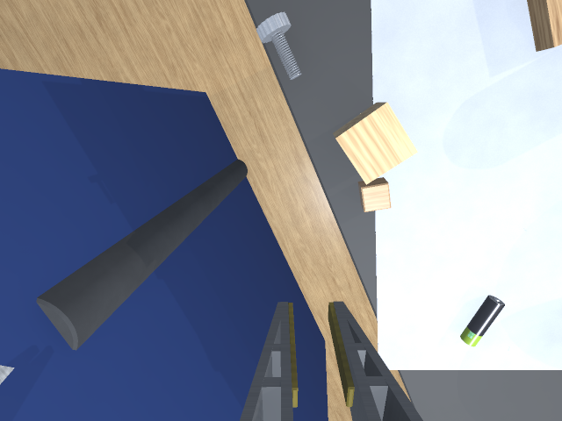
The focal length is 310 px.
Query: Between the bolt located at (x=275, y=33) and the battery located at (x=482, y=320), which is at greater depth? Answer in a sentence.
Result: The battery, it's more distant.
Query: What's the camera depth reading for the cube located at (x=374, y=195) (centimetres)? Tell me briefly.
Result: 24.4 centimeters or so.
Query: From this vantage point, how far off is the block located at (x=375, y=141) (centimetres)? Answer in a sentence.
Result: The camera is 21.3 centimeters from the block located at (x=375, y=141).
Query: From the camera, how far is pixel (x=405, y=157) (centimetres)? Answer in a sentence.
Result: The depth is 21.4 centimeters.
